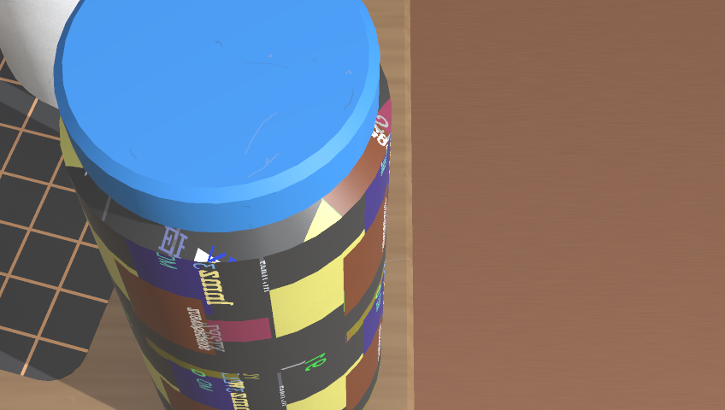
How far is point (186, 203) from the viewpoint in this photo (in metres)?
0.22

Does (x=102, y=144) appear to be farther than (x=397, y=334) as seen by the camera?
No

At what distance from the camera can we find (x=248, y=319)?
0.843 ft

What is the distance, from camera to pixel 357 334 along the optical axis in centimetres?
29.7

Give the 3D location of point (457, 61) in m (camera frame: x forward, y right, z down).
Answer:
(1.327, 0.100, -0.151)

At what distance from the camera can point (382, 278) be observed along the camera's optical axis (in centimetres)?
30.1

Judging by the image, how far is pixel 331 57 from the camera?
23.0cm

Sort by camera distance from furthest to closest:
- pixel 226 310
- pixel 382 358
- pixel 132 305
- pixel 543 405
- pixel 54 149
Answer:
1. pixel 543 405
2. pixel 54 149
3. pixel 382 358
4. pixel 132 305
5. pixel 226 310

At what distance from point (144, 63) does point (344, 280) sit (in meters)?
0.06

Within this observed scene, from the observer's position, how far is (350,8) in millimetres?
235

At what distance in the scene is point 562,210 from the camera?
1.24 meters

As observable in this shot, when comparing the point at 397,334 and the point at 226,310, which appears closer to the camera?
the point at 226,310

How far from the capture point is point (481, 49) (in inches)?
52.50

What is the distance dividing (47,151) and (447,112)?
921 mm

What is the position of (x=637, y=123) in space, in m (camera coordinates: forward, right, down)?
(1.291, 0.280, -0.083)

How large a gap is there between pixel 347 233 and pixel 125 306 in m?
0.07

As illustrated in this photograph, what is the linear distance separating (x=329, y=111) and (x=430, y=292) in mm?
985

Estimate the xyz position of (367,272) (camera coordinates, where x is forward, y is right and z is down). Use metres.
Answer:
(0.274, 0.001, 0.015)

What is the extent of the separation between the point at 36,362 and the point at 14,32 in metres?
0.10

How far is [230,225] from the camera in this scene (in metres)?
0.23

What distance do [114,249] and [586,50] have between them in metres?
1.14

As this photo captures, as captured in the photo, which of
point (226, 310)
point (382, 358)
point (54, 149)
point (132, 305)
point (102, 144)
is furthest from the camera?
point (54, 149)

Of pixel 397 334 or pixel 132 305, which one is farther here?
pixel 397 334
